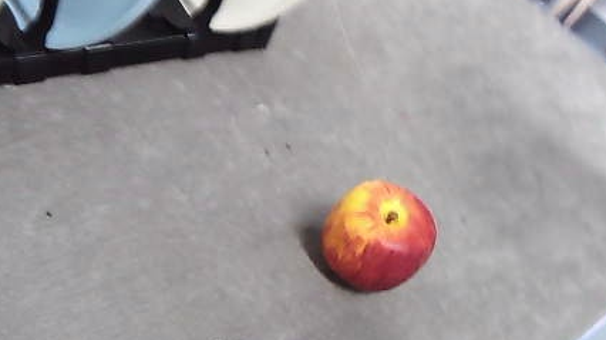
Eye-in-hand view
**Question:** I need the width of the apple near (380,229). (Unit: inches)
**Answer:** 3.0

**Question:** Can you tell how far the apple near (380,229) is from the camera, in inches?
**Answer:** 16.6

